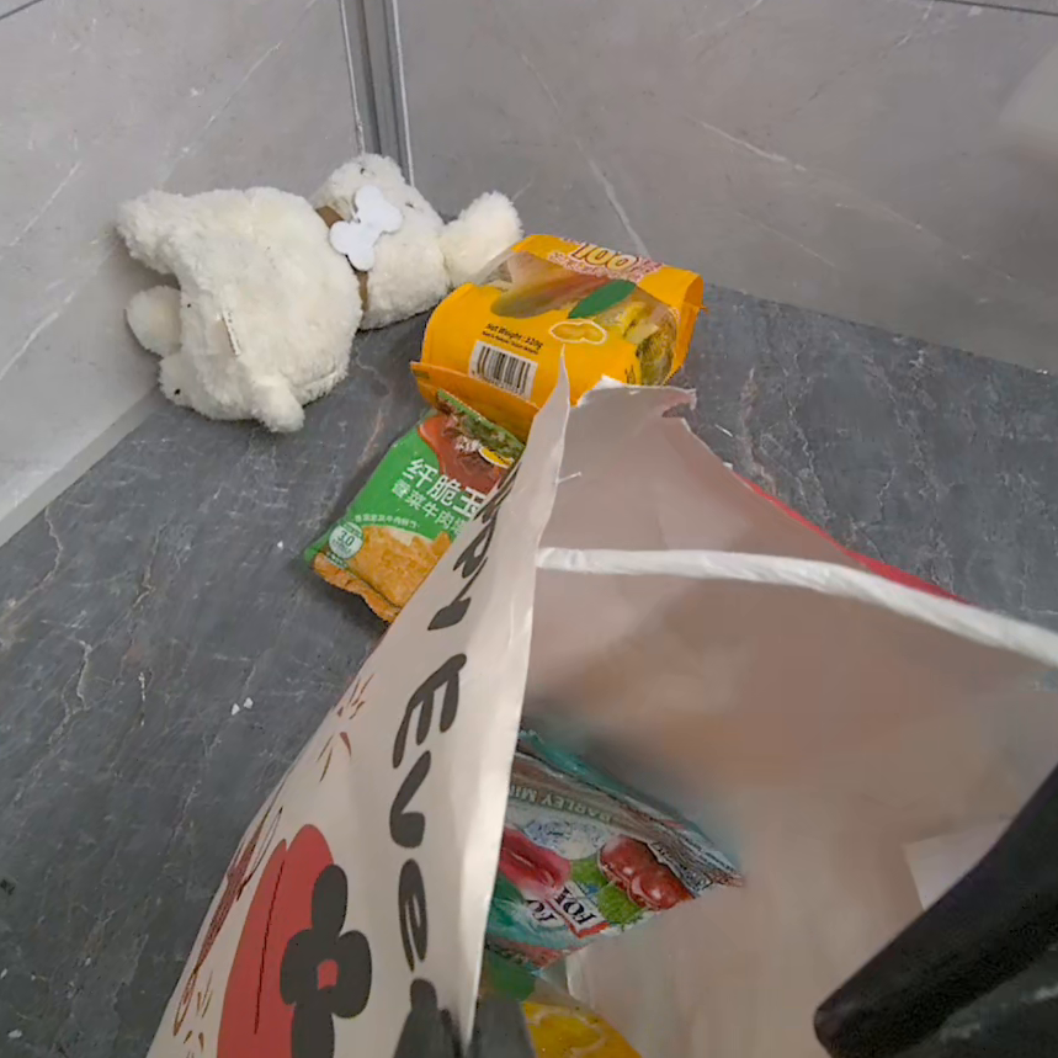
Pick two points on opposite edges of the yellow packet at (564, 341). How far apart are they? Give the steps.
Real size ≈ 15.6 cm
Edge pixels: (443, 302), (671, 376)
Apparent size = √((671 - 443)² + (376 - 302)²) = 240 px
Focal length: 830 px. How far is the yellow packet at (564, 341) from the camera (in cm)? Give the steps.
Depth = focal length × real size / apparent size = 830 × 15.6 / 240 = 54.0 cm
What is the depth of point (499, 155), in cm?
74.3
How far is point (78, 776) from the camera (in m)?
0.425
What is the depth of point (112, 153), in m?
0.544
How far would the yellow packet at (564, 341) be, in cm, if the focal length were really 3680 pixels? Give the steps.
Depth = focal length × real size / apparent size = 3680 × 15.6 / 240 = 239.2 cm
